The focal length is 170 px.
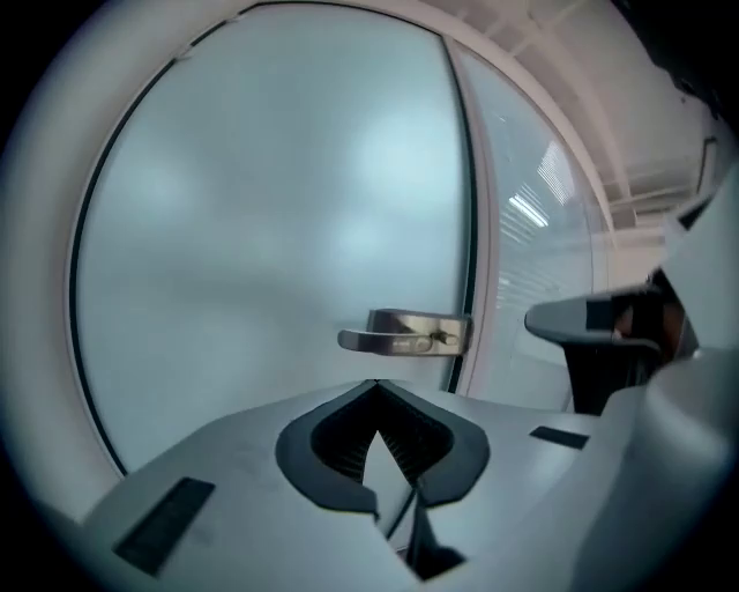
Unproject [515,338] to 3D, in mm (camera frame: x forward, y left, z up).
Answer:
(346, -351, -105)

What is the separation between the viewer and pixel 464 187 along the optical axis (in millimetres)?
297

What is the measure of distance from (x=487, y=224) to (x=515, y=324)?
0.242 metres

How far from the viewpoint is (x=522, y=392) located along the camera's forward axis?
0.377 metres

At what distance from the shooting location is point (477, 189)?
0.296 meters

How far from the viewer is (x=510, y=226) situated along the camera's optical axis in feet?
1.066

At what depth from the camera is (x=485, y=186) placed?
0.298 m

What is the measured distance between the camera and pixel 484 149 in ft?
0.972

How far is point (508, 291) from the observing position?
32.8cm

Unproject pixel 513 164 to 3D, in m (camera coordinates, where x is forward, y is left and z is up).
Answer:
(0.333, -0.393, 0.361)

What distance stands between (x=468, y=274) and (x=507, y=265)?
122 mm

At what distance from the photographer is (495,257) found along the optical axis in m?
0.308

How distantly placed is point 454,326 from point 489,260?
156mm

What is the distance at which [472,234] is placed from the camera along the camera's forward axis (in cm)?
30.3

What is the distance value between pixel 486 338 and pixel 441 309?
129mm

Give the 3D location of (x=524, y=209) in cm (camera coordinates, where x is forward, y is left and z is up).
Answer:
(34.3, -40.6, 22.5)
